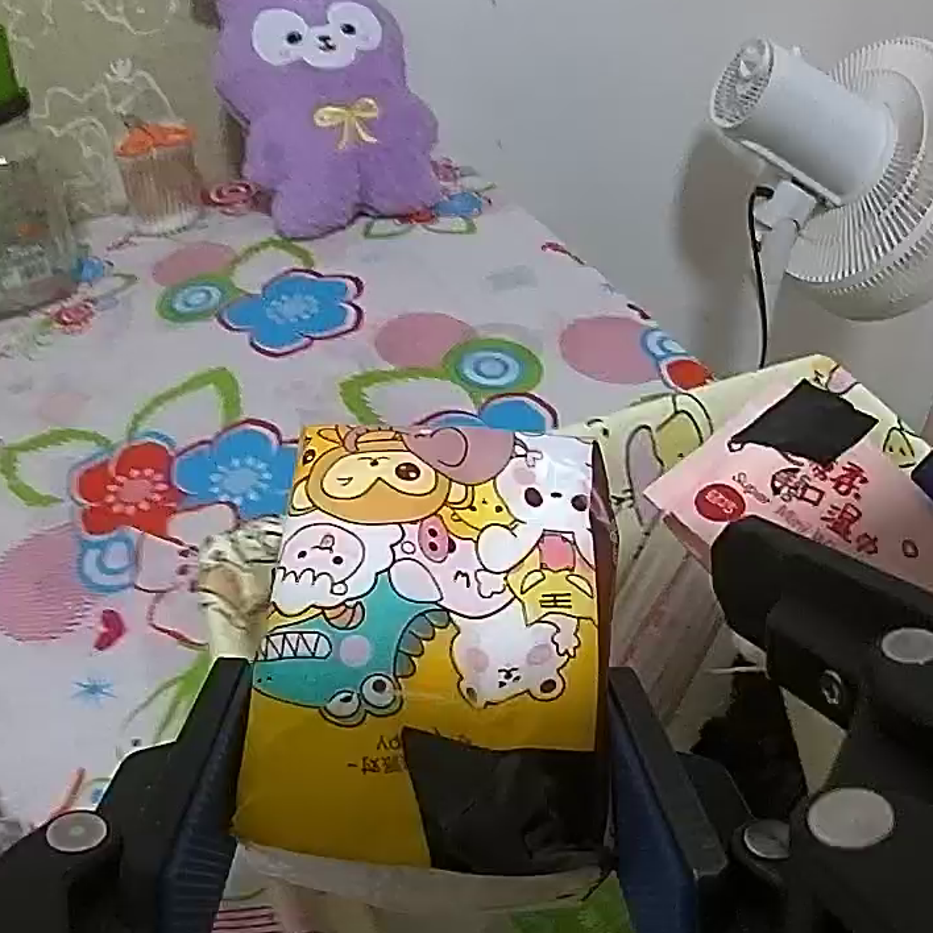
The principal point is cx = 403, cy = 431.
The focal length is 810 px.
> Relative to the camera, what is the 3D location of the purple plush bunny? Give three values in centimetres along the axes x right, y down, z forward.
(-7.2, -27.5, 49.0)
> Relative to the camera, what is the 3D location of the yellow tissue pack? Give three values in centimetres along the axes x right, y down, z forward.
(0.3, 1.7, 11.3)
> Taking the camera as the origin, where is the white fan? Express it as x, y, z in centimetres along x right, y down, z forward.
(40.9, -27.9, 59.3)
